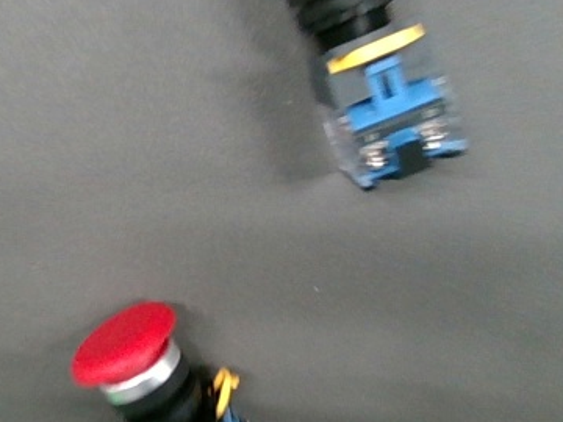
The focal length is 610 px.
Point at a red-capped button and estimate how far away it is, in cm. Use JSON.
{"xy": [124, 346], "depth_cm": 19.2}
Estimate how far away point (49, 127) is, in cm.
20.1
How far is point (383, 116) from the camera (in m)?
0.161
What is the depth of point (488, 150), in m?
0.197
